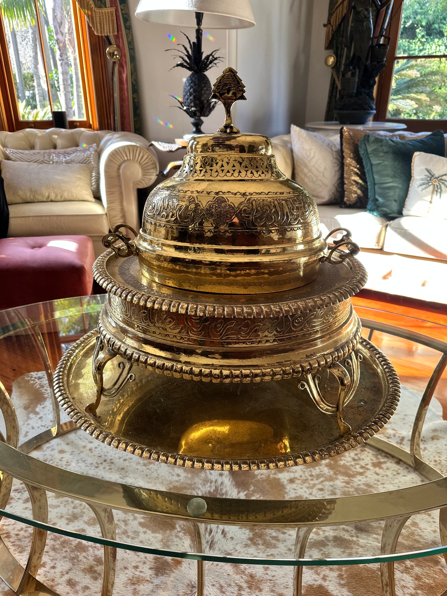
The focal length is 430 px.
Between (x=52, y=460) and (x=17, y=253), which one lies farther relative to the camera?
(x=17, y=253)

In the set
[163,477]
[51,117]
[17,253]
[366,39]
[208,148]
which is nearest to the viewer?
[208,148]

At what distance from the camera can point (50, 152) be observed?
2369 millimetres

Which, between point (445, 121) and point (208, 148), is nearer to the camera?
point (208, 148)

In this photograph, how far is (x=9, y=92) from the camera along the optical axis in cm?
272

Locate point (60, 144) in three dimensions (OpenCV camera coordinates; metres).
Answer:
(-0.95, -0.89, 2.52)

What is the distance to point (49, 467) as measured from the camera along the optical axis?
0.46 m

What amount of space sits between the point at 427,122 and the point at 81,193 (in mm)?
2182

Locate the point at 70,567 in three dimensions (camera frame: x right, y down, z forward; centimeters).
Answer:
(-27, 48, 77)

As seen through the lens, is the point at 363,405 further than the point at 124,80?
No

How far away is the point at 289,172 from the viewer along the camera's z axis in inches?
83.2

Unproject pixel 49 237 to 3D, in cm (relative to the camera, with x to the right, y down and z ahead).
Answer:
(-70, -24, 176)

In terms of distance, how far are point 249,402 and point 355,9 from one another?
2631 millimetres

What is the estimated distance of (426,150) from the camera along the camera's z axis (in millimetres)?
1931

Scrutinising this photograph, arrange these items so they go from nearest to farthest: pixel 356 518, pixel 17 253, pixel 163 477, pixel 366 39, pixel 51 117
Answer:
pixel 356 518 → pixel 163 477 → pixel 17 253 → pixel 366 39 → pixel 51 117

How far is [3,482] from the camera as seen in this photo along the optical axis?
66 cm

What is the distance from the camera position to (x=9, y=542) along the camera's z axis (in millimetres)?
823

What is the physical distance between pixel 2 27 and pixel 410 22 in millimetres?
2449

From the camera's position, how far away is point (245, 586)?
754mm

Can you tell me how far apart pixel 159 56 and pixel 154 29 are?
0.15 metres

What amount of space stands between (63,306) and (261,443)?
0.64 metres

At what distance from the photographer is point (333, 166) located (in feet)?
6.73

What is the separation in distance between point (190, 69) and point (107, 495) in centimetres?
204
